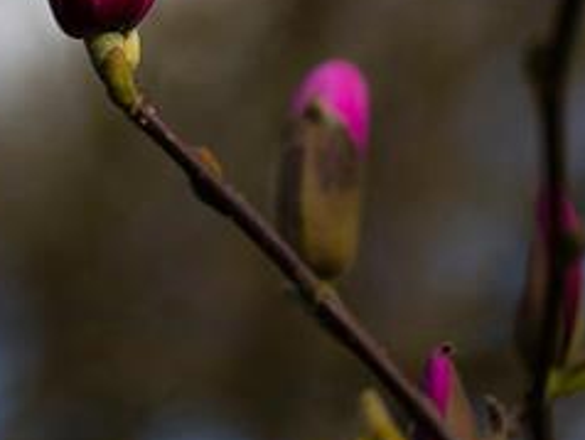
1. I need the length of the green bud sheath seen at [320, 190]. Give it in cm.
Around 3.7 centimetres long.
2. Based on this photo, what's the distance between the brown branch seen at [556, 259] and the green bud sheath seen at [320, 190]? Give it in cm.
They're about 6.5 centimetres apart.
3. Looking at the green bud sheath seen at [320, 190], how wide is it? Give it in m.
roughly 0.017 metres
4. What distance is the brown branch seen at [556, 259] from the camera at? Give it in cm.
71.6 centimetres.
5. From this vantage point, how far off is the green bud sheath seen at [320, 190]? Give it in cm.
The depth is 76.2 centimetres.
